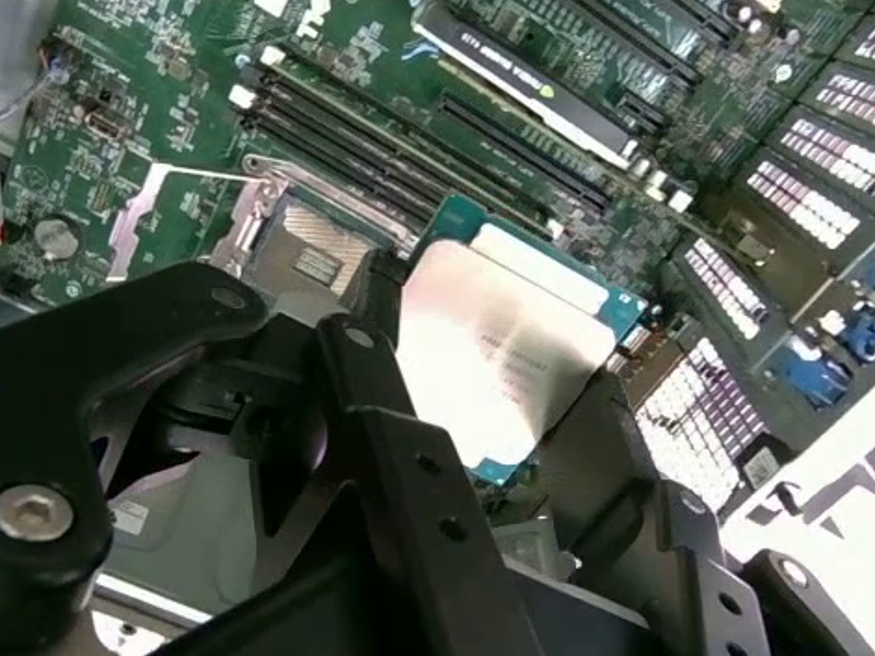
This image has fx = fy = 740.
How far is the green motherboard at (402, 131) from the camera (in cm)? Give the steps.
Physical size ≈ 33.3 cm
Opposite edges: (23, 131), (768, 131)
Size in pixels = 768 - 23 = 745 px
Depth = focal length * physical size / size in pixels = 740 * 33.3 / 745 = 33.1 cm
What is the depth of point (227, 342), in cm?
10.2
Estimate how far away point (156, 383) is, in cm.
9.4
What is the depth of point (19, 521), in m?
0.063
